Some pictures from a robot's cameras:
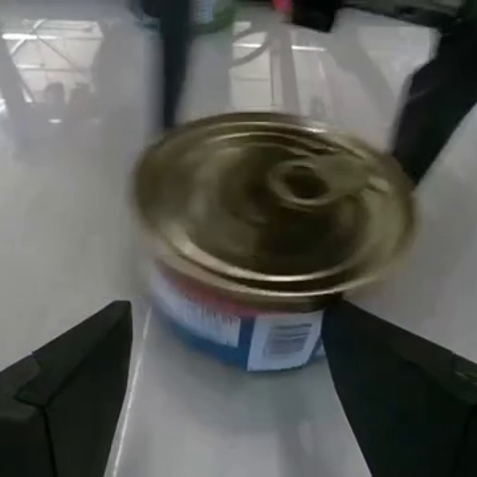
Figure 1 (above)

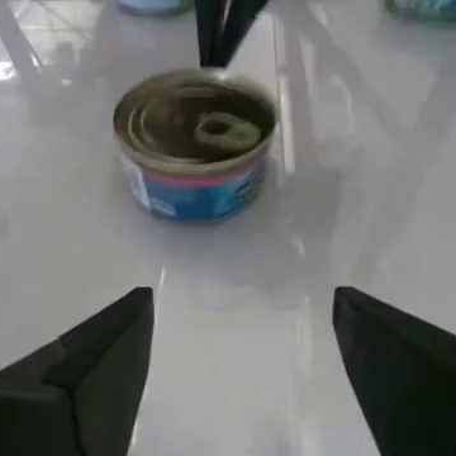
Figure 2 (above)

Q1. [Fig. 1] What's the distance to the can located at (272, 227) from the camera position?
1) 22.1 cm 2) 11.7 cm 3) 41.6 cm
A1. 2

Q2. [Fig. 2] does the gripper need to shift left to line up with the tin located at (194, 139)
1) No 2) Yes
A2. 2

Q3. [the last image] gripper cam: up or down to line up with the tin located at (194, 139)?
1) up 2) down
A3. 1

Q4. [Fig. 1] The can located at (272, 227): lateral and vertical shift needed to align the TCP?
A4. 1.2 cm to the right; 2.0 cm up

